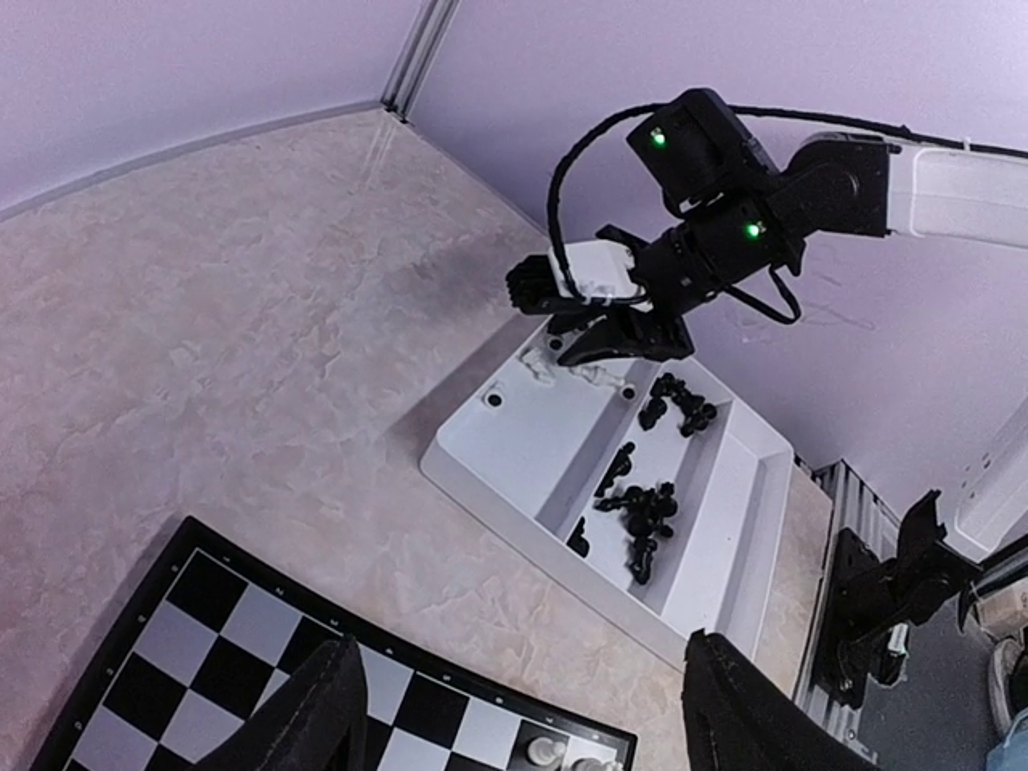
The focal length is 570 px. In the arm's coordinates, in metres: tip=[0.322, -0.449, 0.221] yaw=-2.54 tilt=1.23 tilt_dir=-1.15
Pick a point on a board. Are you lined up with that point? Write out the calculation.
Board: pixel (216, 627)
Going straight down, the gripper lands at: (337, 744)
Gap right in the image ≈ -0.068 m
Gap up in the image ≈ 0.043 m
Image right, in the arm's axes = (cos(yaw), sin(yaw)) = (cos(-2.54), sin(-2.54)) = (-0.824, -0.566)
Image up, in the arm's axes = (-sin(yaw), cos(yaw)) = (0.566, -0.824)
Move = gap right × image right + gap up × image up = -0.068 × (-0.824, -0.566) + 0.043 × (0.566, -0.824) = (0.080, 0.003) m
Goal = tip + move = (0.322, -0.449) + (0.080, 0.003) = (0.402, -0.446) m
Length of the move = √(0.080² + 0.003²) = 0.080 m
Lined up (within 0.02 m)? 0.080 ≥ 0.02, so no
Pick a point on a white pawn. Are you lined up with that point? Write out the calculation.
White pawn: pixel (543, 750)
Going straight down, the gripper lands at: (337, 744)
Gap right in the image ≈ 0.107 m
Gap up in the image ≈ 0.003 m
Image right, in the arm's axes = (cos(yaw), sin(yaw)) = (cos(-2.54), sin(-2.54)) = (-0.824, -0.566)
Image up, in the arm's axes = (-sin(yaw), cos(yaw)) = (0.566, -0.824)
Move = gap right × image right + gap up × image up = 0.107 × (-0.824, -0.566) + 0.003 × (0.566, -0.824) = (-0.086, -0.063) m
Goal = tip + move = (0.322, -0.449) + (-0.086, -0.063) = (0.236, -0.512) m
Length of the move = √((-0.086)² + (-0.063)²) = 0.107 m
Lined up (within 0.02 m)? 0.107 ≥ 0.02, so no
